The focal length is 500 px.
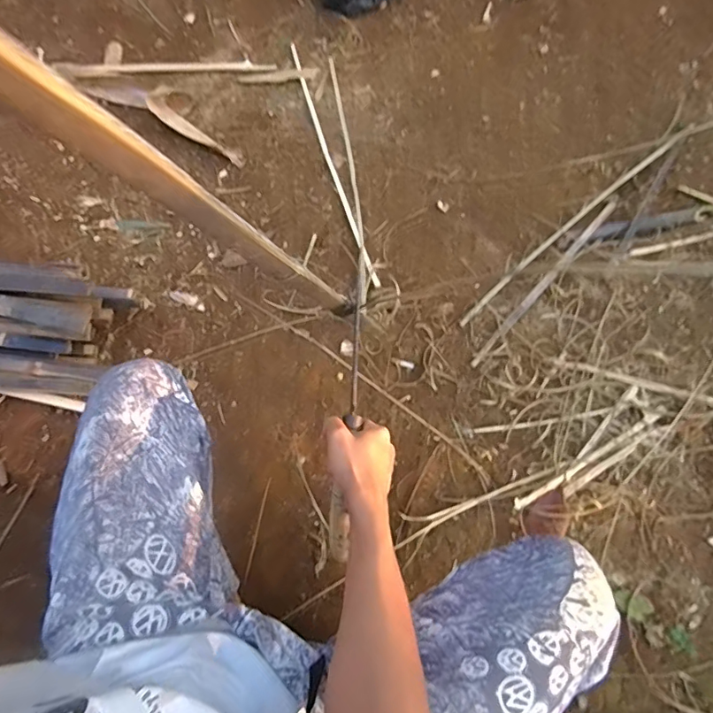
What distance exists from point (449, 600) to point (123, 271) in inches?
34.97

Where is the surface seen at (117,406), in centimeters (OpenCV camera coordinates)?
(-28.9, 6.0, 59.9)

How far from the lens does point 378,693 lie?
1.262 feet

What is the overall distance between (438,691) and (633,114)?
124.4cm

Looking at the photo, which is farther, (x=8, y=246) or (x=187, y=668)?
(x=8, y=246)

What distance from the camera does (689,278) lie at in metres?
0.99

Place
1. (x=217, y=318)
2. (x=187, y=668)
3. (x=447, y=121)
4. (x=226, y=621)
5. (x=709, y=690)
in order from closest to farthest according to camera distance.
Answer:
(x=187, y=668)
(x=226, y=621)
(x=709, y=690)
(x=217, y=318)
(x=447, y=121)

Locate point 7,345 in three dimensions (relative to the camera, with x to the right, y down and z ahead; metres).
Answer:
(-0.642, -0.020, 0.913)

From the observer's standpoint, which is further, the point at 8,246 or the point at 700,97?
the point at 700,97

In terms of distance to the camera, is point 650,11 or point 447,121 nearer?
point 447,121

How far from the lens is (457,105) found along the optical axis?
117.9 centimetres

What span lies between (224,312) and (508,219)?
2.048 ft

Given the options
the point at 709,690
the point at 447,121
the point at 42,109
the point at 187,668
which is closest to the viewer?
the point at 42,109

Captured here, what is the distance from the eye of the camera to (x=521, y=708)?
1.487ft

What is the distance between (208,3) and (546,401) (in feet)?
4.31

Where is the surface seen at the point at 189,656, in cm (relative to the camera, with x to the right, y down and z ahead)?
(-15.9, 28.7, 47.4)

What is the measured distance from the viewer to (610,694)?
715mm

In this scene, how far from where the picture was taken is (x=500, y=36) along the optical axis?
1260 millimetres

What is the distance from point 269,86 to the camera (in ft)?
3.96

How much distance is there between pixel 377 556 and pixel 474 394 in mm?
484

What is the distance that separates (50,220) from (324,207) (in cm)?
59.4

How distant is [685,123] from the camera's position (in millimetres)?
1136

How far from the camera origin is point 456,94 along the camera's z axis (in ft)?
3.90
